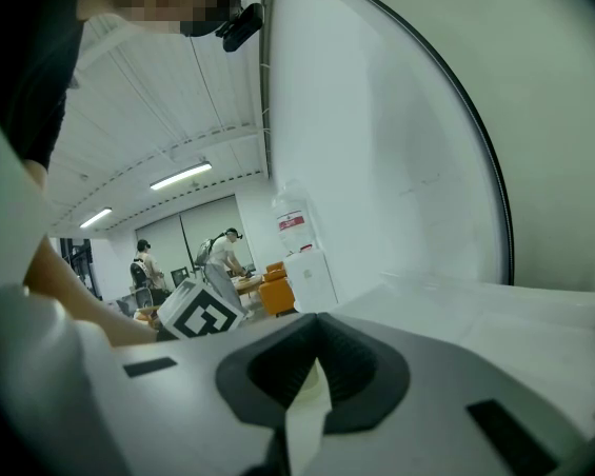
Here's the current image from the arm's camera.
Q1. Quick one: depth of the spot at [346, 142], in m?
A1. Close to 0.460 metres.

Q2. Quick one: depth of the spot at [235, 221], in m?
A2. Close to 4.292 metres.

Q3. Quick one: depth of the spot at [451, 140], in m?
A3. Close to 0.159 metres.

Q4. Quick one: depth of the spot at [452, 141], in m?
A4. Close to 0.158 metres.

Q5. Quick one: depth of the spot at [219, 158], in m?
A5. Close to 2.955 metres.

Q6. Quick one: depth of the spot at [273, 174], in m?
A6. Close to 3.713 metres.

